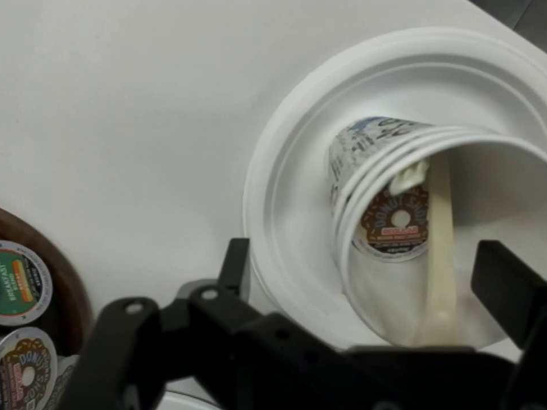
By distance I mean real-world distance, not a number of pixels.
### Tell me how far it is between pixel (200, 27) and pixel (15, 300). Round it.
Around 7 in

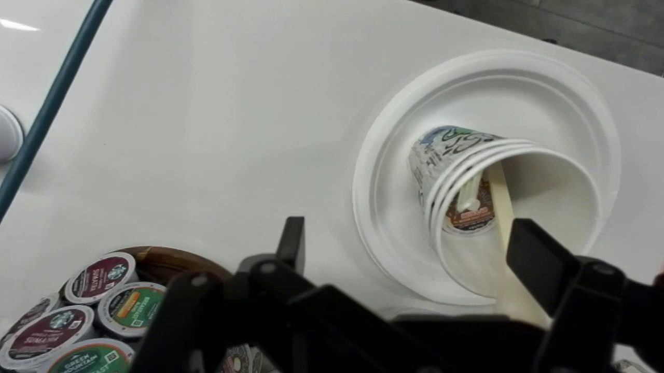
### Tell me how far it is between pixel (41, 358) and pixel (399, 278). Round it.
Around 10 in

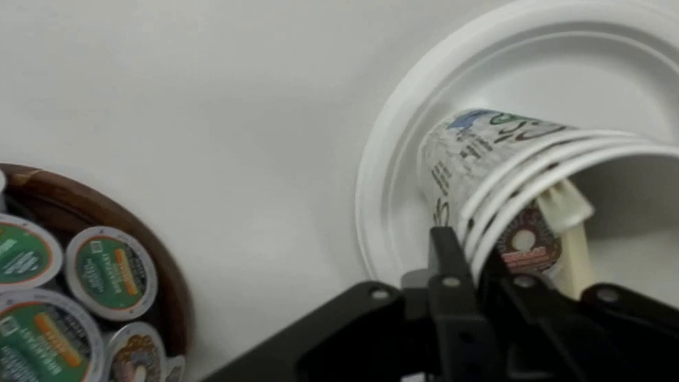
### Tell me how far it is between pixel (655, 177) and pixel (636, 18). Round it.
Around 5 in

